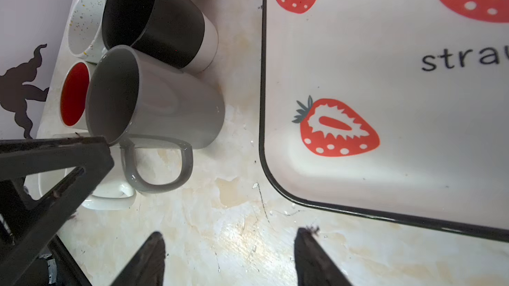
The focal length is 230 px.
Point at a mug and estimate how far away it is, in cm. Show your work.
Position in the image: (152, 107)
Endpoints: (121, 156), (177, 69)
Apparent size = sqrt((177 - 121)**2 + (156 - 69)**2) = 103 px
True size ~ 8.5 cm
Distance = focal length * true size / apparent size = 230 * 8.5 / 103 = 19.0 cm
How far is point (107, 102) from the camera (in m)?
0.220
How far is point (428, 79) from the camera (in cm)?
16.7
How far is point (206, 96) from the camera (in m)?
0.241
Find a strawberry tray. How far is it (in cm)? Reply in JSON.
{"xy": [416, 74], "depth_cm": 17.1}
